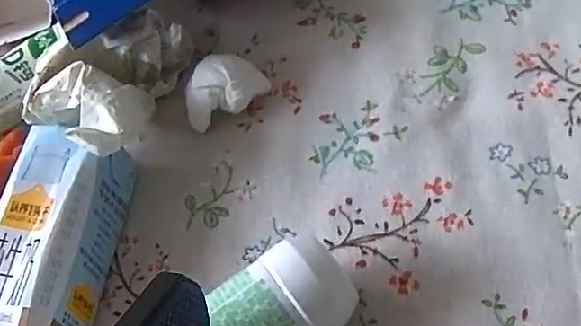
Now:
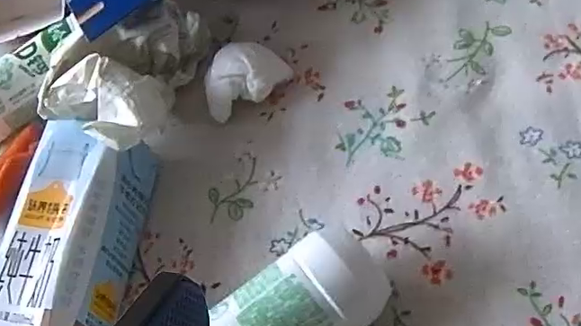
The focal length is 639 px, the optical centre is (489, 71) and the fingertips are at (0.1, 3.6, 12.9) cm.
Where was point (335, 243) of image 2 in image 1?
[305, 252]
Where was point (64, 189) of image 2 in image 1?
[45, 193]
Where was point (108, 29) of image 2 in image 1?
[92, 37]
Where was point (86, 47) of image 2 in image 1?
[71, 54]
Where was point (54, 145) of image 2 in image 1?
[37, 149]
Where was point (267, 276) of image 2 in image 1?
[238, 281]
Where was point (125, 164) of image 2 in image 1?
[105, 170]
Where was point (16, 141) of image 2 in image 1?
[1, 144]
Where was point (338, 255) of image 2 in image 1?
[308, 263]
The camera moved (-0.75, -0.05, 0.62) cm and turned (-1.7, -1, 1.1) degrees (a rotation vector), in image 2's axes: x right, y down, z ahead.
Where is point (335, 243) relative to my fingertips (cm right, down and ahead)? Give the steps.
Same point in image 1: (305, 252)
Lens distortion: too large to triangulate
Estimated depth ≈ 20.8 cm
Right of the camera ≈ -5.3 cm
Down from the camera ≈ 5.9 cm
Offset = (right, down, depth) - fingertips = (-5.3, 5.9, 20.8) - (0.1, 3.6, 12.9) = (-5.4, 2.3, 7.9) cm
Is that point where the fingertips would close? no
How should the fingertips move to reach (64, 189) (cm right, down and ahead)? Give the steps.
Same point in image 1: (45, 193)
Lens distortion: too large to triangulate
Estimated depth ≈ 21.6 cm
Right of the camera ≈ -17.4 cm
Down from the camera ≈ 4.9 cm
Offset = (right, down, depth) - fingertips = (-17.4, 4.9, 21.6) - (0.1, 3.6, 12.9) = (-17.5, 1.3, 8.7) cm
Is that point where the fingertips would close? no
